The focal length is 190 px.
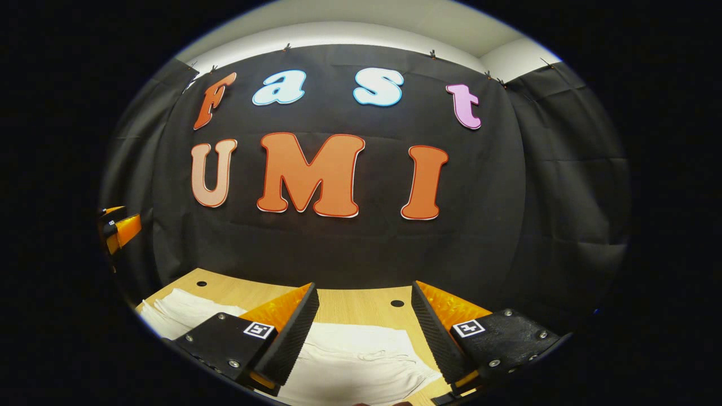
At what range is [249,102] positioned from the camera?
47.0 cm

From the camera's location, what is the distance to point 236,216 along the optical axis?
531 millimetres

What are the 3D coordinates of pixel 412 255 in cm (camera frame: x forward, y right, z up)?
(69.5, 20.2, -22.1)

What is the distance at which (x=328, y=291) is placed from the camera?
2.152 ft

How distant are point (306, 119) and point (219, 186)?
1.352ft

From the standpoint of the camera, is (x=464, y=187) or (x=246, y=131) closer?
(x=246, y=131)

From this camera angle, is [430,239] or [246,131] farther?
[430,239]

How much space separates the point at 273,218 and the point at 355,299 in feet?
1.52

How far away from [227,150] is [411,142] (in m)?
0.67

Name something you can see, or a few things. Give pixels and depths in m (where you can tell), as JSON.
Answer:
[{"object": "table", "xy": [339, 307], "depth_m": 0.554}, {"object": "cloth", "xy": [185, 307]}, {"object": "trousers", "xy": [361, 360]}]

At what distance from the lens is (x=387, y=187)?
614mm

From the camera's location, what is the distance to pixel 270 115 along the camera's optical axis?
19.58 inches

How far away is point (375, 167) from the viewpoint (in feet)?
1.94

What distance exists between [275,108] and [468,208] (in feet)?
2.93

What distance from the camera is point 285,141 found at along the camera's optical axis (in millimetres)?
519

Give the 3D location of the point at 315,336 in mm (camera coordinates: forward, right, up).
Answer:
(374, -135, -415)

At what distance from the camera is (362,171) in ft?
1.92
